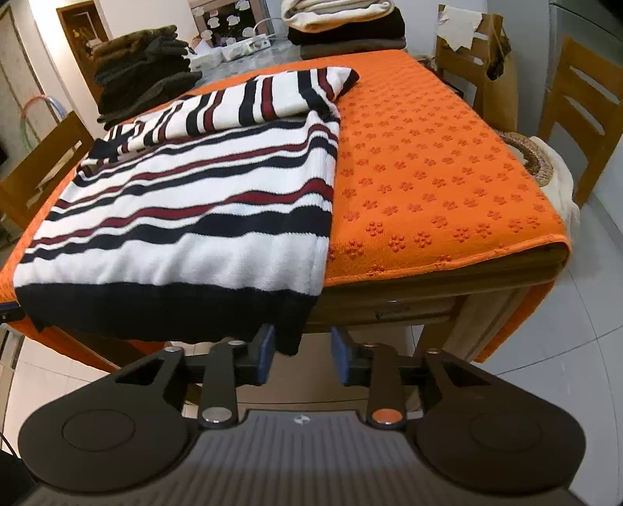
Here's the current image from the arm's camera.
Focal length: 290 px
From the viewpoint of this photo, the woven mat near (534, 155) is 70.2 cm away.
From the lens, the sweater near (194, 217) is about 22.2 cm away.
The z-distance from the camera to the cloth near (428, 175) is 21.4 cm.
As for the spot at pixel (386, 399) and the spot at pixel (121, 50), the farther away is the spot at pixel (121, 50).
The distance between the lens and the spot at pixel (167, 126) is 35.4 cm.
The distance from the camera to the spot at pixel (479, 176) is 20.3 cm.
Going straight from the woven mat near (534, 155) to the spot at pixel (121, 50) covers 127.4 cm.
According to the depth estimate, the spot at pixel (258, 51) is 83.3 cm from the camera.
